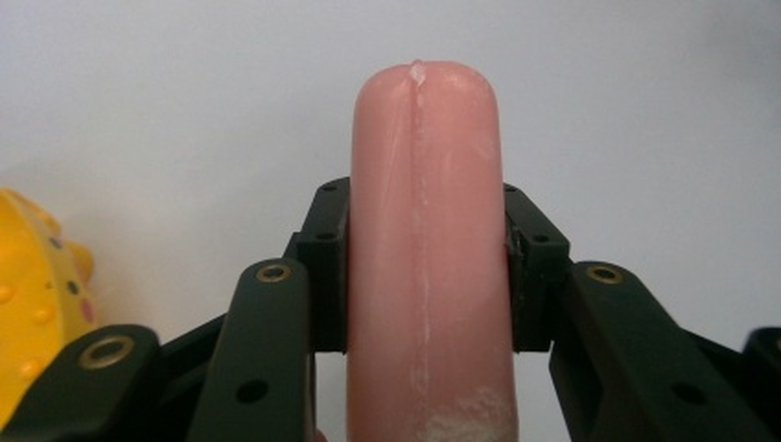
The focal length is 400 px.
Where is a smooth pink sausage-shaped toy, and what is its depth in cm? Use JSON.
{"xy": [430, 345], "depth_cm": 7.3}
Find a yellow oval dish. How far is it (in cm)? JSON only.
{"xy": [46, 317], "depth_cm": 16.6}
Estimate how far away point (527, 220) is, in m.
0.088
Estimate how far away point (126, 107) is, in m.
0.235
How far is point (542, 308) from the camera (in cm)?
8.1
